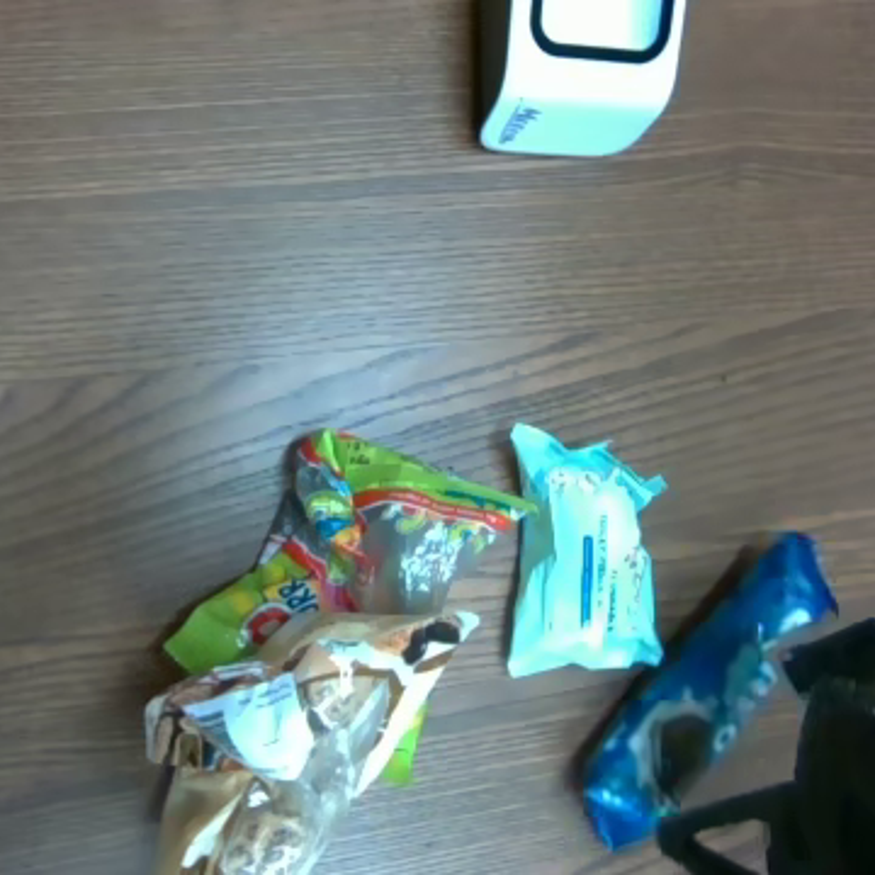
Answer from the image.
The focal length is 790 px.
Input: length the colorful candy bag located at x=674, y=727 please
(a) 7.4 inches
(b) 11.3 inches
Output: a
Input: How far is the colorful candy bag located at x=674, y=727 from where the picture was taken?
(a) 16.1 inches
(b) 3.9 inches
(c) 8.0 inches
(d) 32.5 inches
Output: a
